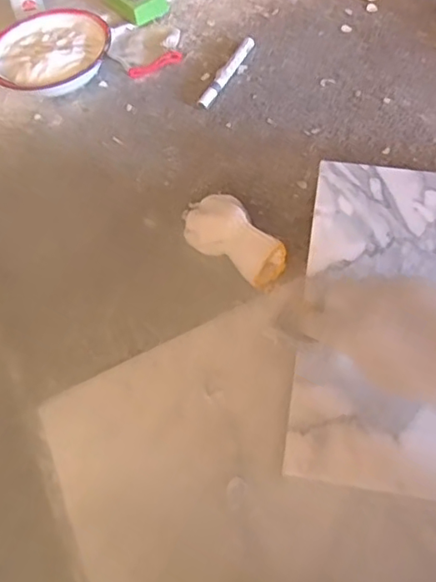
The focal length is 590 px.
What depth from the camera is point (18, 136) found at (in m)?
0.734

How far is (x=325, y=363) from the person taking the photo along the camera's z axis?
0.487 meters

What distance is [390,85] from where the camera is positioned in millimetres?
721

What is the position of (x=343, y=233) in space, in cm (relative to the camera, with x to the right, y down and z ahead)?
(11.6, -5.3, 54.2)

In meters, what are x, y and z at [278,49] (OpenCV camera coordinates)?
(0.083, -0.330, 0.782)

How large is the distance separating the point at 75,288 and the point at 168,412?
0.566 feet

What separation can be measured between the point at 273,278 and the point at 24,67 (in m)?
0.449

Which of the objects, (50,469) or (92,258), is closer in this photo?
(50,469)

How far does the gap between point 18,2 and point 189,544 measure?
0.760 meters

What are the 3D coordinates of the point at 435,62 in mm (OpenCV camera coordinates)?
(283, -296, 740)

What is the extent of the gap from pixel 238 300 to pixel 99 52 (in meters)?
0.409

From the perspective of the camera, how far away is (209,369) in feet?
1.724

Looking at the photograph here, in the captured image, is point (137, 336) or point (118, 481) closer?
point (118, 481)

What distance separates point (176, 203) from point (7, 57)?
1.118ft

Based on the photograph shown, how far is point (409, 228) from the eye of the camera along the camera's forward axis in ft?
1.773

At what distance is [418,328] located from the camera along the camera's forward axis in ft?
1.353

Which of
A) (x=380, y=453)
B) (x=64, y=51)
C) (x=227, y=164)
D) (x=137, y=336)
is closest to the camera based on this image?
(x=380, y=453)

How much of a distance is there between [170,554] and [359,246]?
0.973 feet

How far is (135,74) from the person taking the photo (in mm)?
776

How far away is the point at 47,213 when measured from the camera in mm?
661

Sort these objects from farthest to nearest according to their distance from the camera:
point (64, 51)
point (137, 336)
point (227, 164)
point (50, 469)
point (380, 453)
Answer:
point (64, 51)
point (227, 164)
point (137, 336)
point (50, 469)
point (380, 453)

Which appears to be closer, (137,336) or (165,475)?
(165,475)

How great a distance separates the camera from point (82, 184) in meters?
0.682
